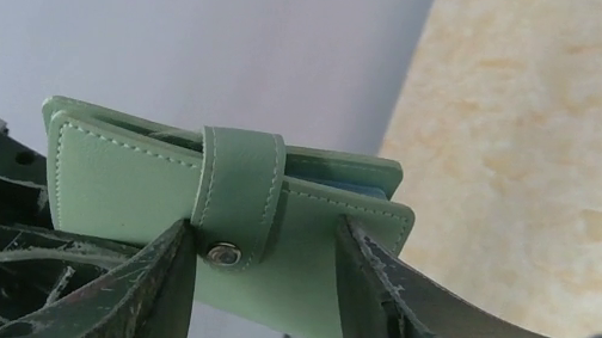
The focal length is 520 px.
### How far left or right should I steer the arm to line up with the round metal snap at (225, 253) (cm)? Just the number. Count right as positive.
-1.1

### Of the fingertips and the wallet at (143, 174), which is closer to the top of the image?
the wallet at (143, 174)

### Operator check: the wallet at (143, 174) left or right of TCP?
left

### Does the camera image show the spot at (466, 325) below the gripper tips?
yes

